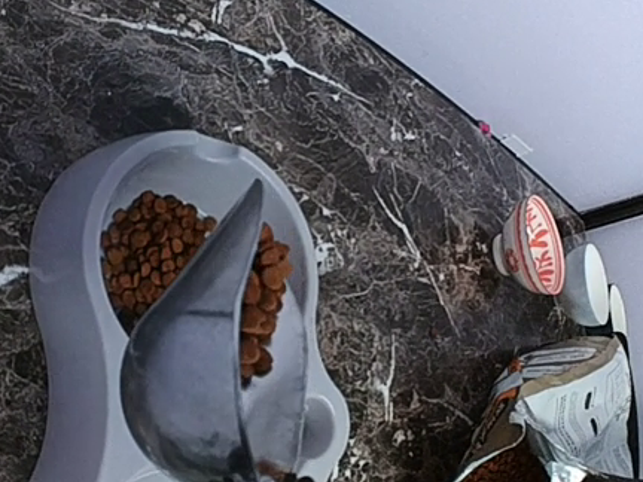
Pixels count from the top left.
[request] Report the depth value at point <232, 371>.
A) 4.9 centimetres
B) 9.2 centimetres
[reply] B)
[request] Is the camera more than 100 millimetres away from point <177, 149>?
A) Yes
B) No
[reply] A)
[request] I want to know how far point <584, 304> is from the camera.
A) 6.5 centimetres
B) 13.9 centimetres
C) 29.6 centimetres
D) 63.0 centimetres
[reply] D)
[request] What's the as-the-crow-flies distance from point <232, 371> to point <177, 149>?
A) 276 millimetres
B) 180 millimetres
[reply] B)
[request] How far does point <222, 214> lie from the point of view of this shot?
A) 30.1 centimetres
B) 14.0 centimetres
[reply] A)
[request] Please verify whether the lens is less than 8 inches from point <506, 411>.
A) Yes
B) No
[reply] B)
